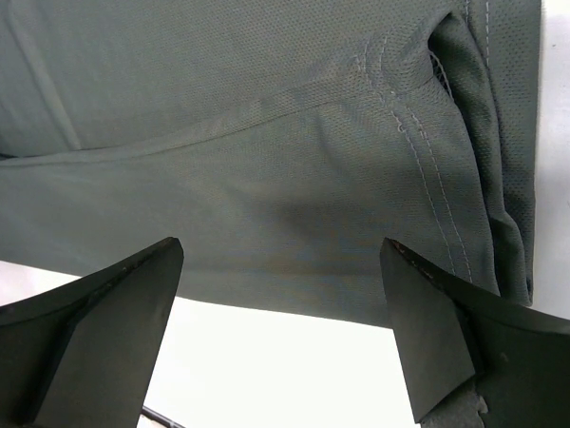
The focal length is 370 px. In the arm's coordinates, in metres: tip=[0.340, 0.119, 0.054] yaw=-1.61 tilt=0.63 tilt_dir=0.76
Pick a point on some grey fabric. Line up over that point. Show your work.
Grey fabric: pixel (230, 114)
Where the gripper would land: (324, 205)
Offset right in the image ≈ -0.053 m
Offset up in the image ≈ 0.039 m
Image right, in the arm's axes = (cos(yaw), sin(yaw)) = (cos(-1.61), sin(-1.61)) = (-0.039, -0.999)
Image up, in the arm's axes = (-sin(yaw), cos(yaw)) = (0.999, -0.039)
Move = offset right × image right + offset up × image up = -0.053 × (-0.039, -0.999) + 0.039 × (0.999, -0.039) = (0.041, 0.051) m
Target = tip + move = (0.340, 0.119) + (0.041, 0.051) = (0.381, 0.170) m
Distance to move = √(0.041² + 0.051²) = 0.065 m
Lined up already (within 0.02 m)? 0.065 ≥ 0.02, so no
